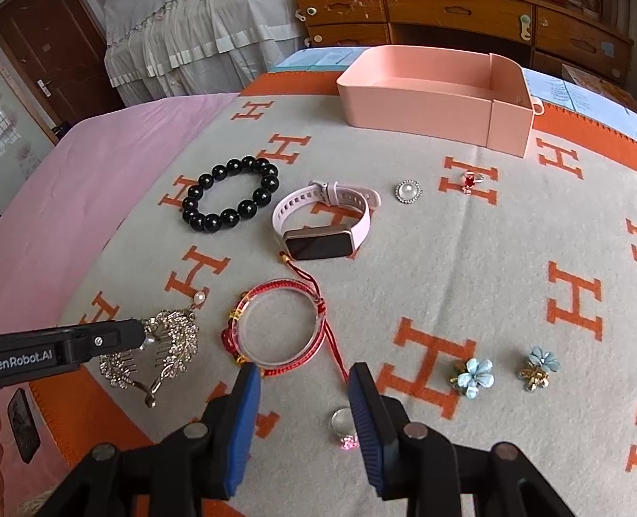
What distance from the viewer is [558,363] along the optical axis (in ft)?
0.392

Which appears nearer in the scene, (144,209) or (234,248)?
(234,248)

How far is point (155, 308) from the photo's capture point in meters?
0.217

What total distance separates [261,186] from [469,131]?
0.616ft

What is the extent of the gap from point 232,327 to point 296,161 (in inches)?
6.38

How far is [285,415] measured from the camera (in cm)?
15.3

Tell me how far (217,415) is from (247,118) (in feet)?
1.162

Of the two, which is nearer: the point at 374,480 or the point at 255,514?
the point at 374,480

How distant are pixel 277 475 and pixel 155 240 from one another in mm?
226

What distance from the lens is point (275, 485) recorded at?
13.1 cm

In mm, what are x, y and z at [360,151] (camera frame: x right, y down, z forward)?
(37, -94, 262)

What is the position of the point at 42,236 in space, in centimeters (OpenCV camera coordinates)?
(-79.9, -8.9, 65.0)

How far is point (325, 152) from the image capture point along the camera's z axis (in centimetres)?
27.2

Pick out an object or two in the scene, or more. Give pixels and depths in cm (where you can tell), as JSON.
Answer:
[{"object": "open box", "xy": [435, 100], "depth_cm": 22.4}, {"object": "blanket", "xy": [481, 264], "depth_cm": 17.7}, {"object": "rhinestone hair comb", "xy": [159, 352]}, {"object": "stone", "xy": [342, 428], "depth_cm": 14.3}, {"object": "bangle", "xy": [280, 336]}]

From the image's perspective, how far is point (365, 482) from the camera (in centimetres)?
12.4

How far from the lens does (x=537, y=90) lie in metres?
0.286

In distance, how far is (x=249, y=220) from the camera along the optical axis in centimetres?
24.3

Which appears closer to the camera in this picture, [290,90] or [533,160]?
[533,160]
